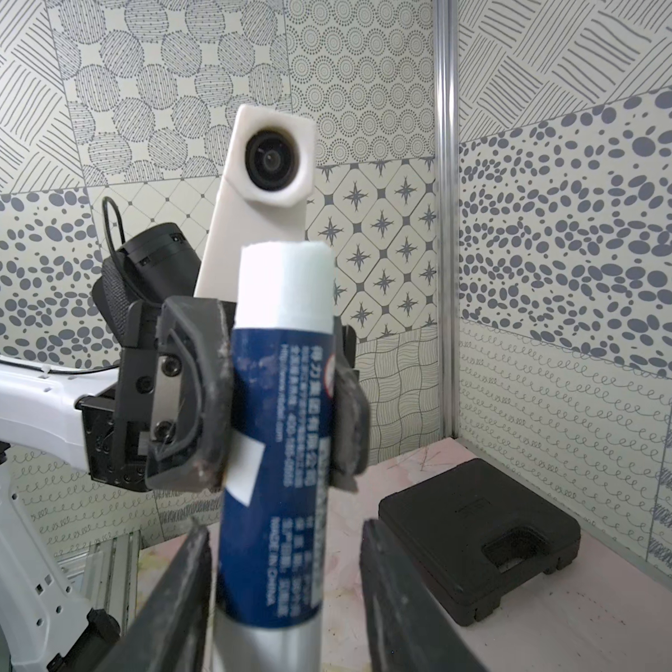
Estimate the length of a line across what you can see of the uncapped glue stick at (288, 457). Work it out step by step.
True size: about 2.2 cm
Opposite edges: (229, 454), (328, 459)
Apparent size = sqrt((328 - 229)^2 + (459 - 454)^2) = 99 px
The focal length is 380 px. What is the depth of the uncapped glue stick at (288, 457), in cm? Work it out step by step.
Distance = focal length * true size / apparent size = 380 * 2.2 / 99 = 8.4 cm
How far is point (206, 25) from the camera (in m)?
0.58
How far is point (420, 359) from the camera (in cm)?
86.8
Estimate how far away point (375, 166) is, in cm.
73.6
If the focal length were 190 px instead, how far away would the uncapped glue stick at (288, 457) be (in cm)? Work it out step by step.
Distance = focal length * true size / apparent size = 190 * 2.2 / 99 = 4.2 cm
